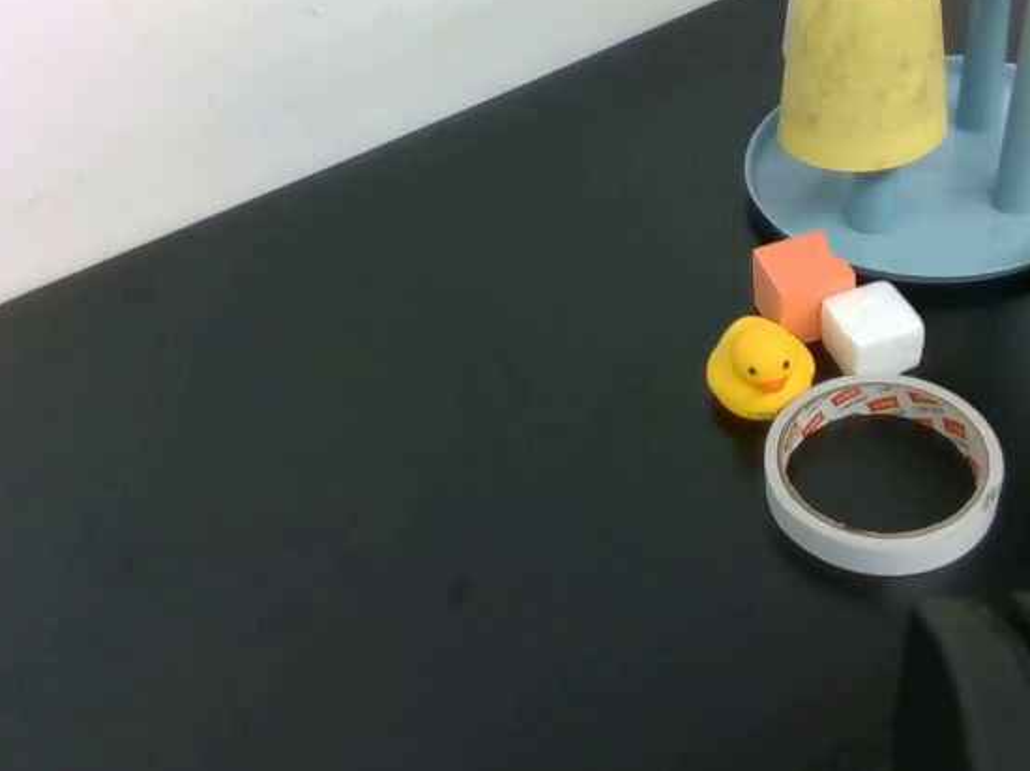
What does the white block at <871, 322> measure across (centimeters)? 4.3 centimeters.
